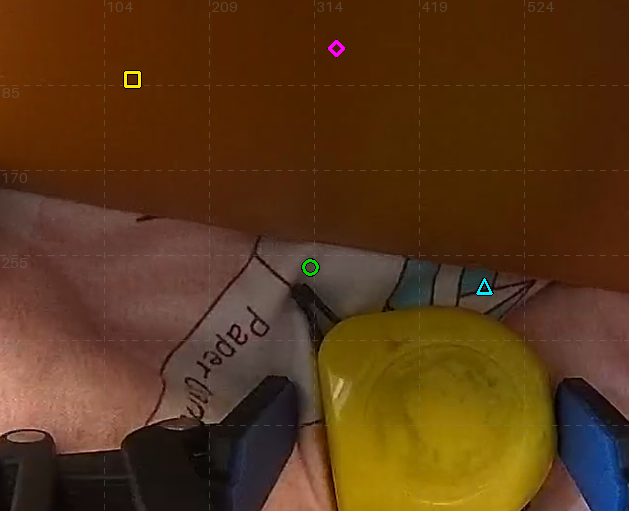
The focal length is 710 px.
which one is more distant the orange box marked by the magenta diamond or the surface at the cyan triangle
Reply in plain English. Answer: The surface at the cyan triangle.
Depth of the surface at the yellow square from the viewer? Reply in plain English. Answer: It's about 0.083 m away.
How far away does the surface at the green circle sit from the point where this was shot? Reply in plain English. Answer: I'd say 0.149 m.
